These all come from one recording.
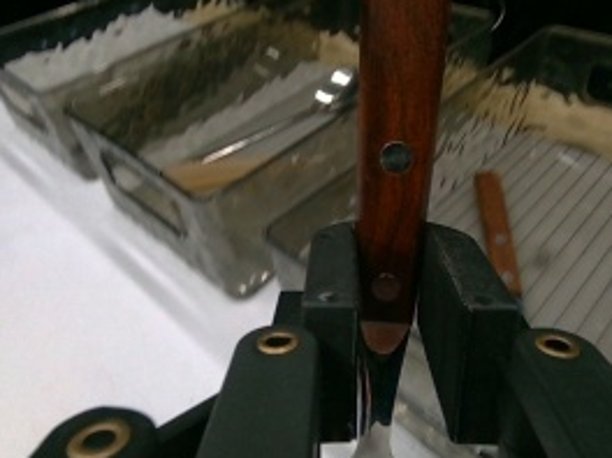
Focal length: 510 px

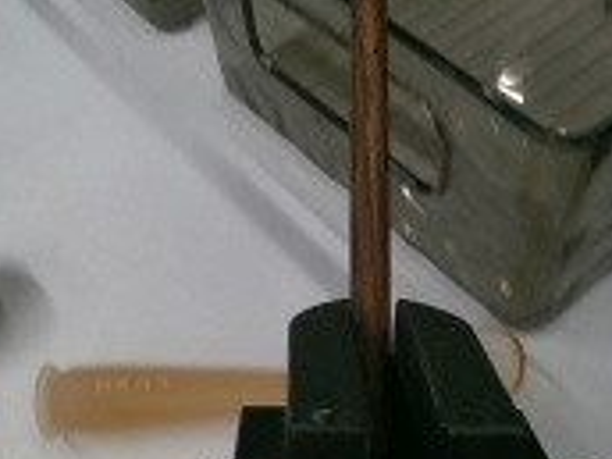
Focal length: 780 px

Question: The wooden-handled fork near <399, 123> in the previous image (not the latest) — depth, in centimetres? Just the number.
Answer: 7.9

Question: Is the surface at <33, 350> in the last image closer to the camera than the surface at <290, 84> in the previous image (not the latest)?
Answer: yes

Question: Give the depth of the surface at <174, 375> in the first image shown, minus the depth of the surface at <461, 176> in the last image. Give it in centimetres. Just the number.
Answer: 6.7

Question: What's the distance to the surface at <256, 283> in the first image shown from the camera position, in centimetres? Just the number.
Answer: 28.7

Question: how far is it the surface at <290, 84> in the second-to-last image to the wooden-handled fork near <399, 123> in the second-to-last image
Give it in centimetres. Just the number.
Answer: 38.7

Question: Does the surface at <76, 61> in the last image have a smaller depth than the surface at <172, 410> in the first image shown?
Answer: no

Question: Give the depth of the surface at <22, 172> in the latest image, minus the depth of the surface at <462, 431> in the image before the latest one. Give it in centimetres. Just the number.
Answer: 20.5

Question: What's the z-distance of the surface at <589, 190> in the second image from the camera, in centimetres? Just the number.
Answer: 17.0

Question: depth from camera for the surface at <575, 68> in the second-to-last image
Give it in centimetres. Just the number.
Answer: 32.6

